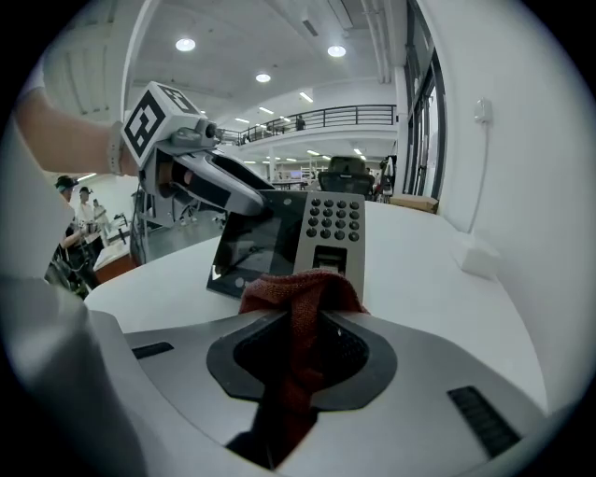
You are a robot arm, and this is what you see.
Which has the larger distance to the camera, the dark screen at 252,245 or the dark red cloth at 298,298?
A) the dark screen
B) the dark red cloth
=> A)
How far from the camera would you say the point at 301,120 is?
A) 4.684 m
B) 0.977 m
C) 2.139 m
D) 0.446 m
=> A)
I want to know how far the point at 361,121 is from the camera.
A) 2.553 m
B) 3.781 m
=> B)
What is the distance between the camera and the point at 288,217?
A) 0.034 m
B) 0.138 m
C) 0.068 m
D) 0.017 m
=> B)
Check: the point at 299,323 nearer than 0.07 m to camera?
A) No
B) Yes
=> A)
